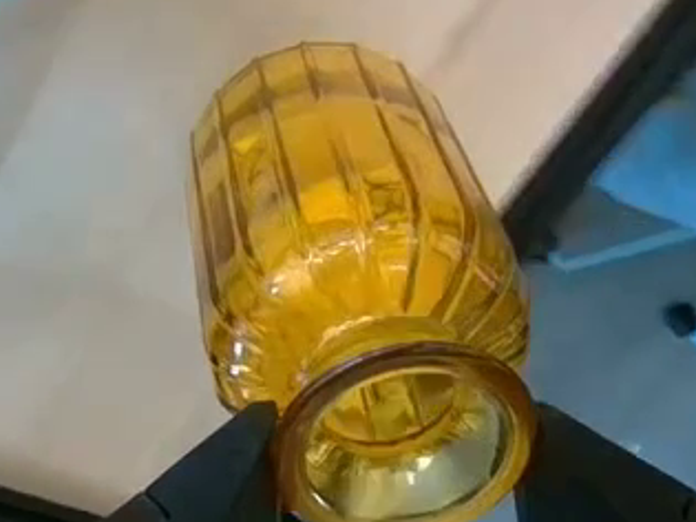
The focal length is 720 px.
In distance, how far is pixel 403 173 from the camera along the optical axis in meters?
0.119

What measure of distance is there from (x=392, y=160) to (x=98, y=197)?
0.120 metres

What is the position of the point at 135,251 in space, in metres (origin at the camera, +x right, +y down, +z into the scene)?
(-0.066, -0.003, 0.221)

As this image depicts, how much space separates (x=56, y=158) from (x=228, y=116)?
3.26 inches

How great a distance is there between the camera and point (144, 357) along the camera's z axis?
0.238 m

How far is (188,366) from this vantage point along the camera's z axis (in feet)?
0.802

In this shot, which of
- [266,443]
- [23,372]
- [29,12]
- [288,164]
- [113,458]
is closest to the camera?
[266,443]

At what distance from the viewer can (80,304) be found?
22.5 centimetres

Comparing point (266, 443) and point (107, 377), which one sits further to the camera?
point (107, 377)

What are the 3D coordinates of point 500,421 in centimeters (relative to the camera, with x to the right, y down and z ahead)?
(2.1, 2.2, 9.7)

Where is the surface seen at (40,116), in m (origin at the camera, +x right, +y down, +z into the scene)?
(-0.084, -0.039, 0.197)

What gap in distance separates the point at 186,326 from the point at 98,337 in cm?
2.9

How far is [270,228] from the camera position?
0.112 metres

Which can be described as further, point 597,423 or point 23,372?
point 597,423

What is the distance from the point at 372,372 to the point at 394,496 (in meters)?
0.024

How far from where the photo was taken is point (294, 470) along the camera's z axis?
9.5 centimetres

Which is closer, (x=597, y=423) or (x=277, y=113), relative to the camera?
(x=277, y=113)

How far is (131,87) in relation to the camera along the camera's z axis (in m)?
0.200

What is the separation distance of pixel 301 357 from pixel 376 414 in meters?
0.014

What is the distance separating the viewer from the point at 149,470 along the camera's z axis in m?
0.260

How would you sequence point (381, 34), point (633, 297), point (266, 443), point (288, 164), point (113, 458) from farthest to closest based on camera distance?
point (633, 297)
point (113, 458)
point (381, 34)
point (288, 164)
point (266, 443)

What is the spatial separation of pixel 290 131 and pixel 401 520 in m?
0.070

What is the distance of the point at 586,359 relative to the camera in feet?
4.619
